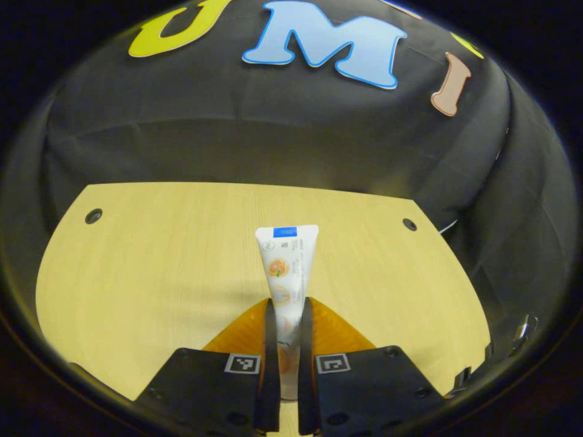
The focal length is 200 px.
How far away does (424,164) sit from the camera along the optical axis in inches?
20.28

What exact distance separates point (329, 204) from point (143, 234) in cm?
46.2

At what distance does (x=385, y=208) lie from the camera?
1.895ft

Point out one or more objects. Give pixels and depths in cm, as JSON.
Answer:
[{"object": "toothpaste", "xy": [286, 267], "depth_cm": 10.7}]

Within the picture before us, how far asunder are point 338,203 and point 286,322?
45.8 cm

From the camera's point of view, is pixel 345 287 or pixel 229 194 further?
pixel 229 194

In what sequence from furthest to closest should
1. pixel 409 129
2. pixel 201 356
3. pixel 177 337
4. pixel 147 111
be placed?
pixel 409 129 → pixel 147 111 → pixel 177 337 → pixel 201 356

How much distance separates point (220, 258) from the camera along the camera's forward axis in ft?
1.045

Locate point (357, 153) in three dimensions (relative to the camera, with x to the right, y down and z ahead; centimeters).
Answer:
(17.8, -19.7, 47.2)

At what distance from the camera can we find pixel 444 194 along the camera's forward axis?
64.7cm

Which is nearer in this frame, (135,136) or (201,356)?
(201,356)

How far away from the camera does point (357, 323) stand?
0.874 ft

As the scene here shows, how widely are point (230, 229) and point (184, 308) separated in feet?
0.660

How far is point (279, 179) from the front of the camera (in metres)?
0.515

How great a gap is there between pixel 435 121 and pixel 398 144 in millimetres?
172

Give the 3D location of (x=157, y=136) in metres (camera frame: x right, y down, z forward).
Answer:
(-0.311, -0.221, 0.336)

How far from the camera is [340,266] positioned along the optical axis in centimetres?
36.2

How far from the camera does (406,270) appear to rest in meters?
0.381
